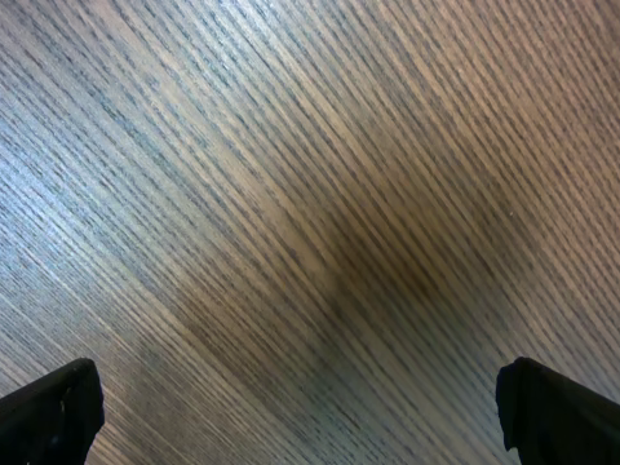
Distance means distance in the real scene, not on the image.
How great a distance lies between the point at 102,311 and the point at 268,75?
0.081 m

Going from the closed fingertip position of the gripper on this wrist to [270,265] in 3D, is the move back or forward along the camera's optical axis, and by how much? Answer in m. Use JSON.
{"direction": "forward", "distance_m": 0.021}

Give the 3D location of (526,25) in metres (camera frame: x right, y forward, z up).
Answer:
(0.053, 0.102, 0.051)

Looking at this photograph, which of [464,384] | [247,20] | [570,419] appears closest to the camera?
[570,419]

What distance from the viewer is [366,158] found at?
10.9 centimetres

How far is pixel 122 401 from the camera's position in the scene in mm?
127

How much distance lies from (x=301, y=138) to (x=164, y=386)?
83 millimetres

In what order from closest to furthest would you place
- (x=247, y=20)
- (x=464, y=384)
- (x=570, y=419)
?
(x=570, y=419), (x=247, y=20), (x=464, y=384)

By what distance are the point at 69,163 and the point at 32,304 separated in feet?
0.142

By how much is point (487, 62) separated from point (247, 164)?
66 mm

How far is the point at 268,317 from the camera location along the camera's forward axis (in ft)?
0.392

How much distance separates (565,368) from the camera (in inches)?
4.79

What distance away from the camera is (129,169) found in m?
0.111

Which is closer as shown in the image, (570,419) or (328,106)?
(570,419)

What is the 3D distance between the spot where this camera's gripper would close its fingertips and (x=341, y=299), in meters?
0.029

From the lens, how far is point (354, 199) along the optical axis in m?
0.112

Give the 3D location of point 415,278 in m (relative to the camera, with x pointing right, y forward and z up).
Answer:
(0.029, 0.116, -0.013)

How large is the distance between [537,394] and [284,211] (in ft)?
0.234

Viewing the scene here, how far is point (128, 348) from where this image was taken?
12.3cm

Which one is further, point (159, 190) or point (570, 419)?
point (159, 190)

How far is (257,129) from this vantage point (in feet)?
0.355

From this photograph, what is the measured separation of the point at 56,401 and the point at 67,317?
0.049 metres

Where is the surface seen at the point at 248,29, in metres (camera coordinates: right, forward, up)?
(-0.015, 0.103, 0.050)

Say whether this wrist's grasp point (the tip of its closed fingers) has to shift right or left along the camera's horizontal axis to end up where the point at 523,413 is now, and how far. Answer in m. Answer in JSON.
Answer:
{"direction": "right", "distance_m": 0.047}

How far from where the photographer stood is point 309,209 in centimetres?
11.3

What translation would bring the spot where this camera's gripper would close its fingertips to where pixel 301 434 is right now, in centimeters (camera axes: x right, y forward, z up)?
(-0.1, 3.3, -2.8)

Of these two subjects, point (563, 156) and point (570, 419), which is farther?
point (563, 156)
